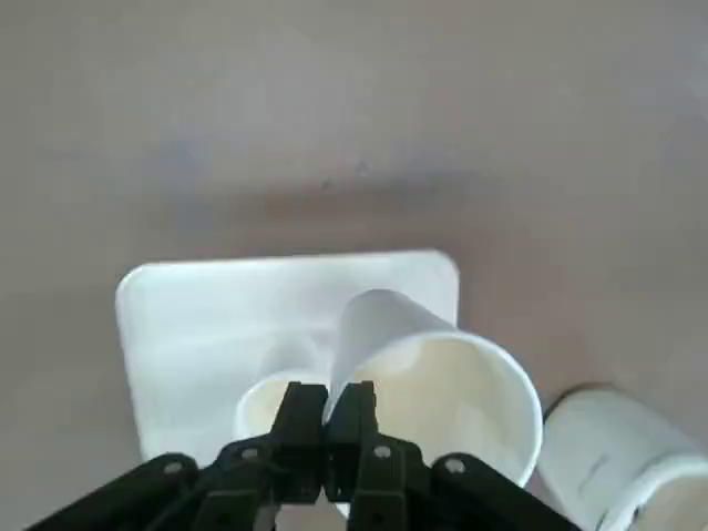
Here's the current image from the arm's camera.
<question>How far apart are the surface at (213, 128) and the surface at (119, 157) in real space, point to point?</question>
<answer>about 3.1 in</answer>
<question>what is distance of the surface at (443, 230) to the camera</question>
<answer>about 15.7 in</answer>
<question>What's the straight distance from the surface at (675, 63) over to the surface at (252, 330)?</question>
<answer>about 18.1 in</answer>
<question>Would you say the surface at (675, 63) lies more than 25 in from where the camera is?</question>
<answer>nope</answer>
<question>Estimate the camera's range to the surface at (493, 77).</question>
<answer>about 14.5 in</answer>
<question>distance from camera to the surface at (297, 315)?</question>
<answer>about 15.6 in</answer>
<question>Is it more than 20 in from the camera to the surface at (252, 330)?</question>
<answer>nope</answer>
